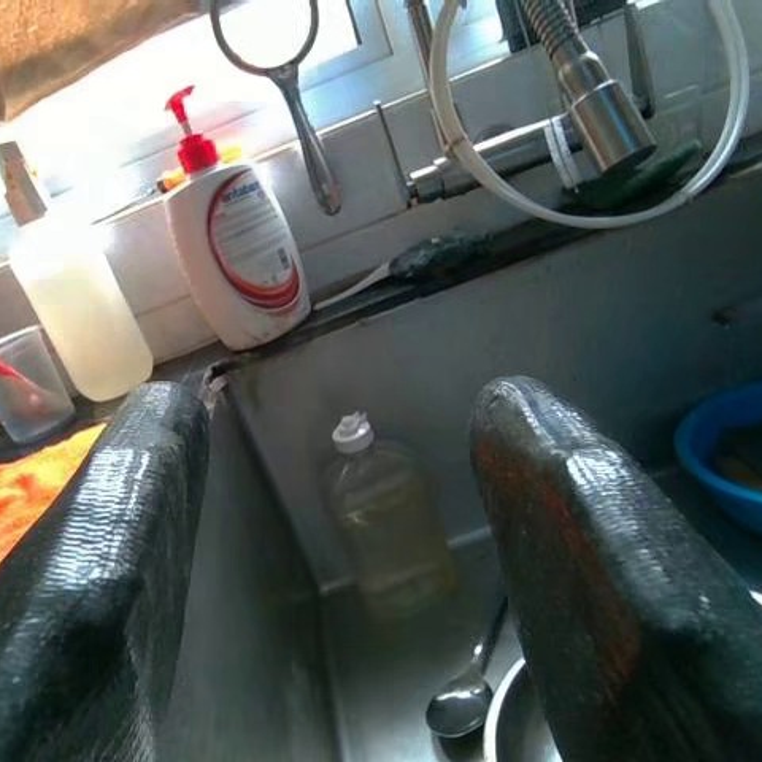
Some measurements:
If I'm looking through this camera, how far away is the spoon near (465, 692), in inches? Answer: 15.7 in from the camera.
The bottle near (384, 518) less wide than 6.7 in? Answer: Yes
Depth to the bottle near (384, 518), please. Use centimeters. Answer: 46.9 cm from the camera.
